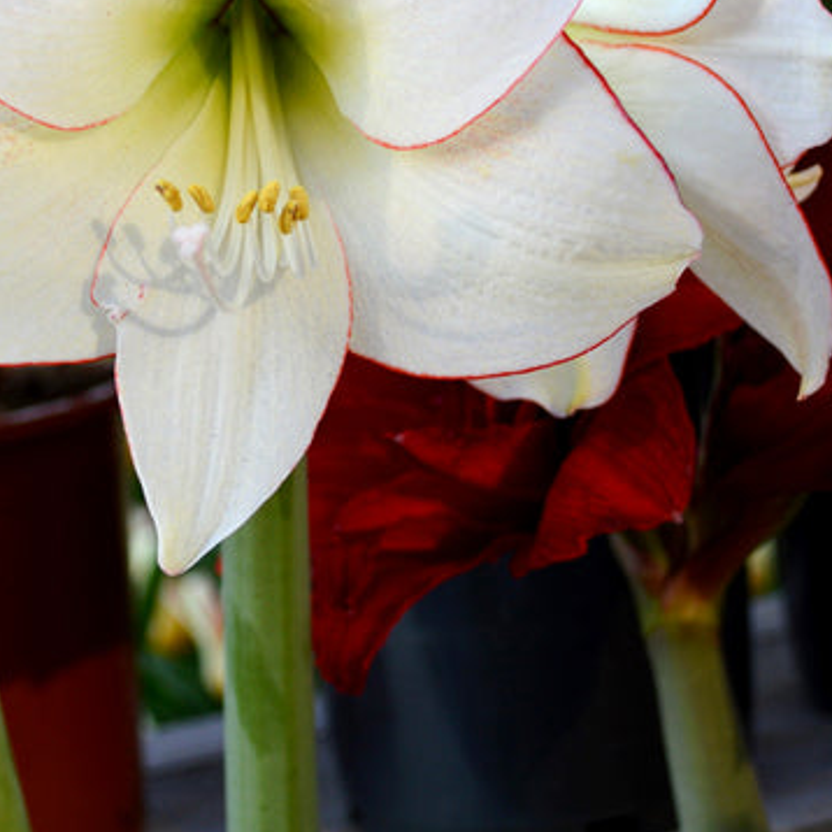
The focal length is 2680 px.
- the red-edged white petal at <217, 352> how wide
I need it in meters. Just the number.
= 0.044
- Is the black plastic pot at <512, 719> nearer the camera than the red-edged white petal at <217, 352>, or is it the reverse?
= red-edged white petal
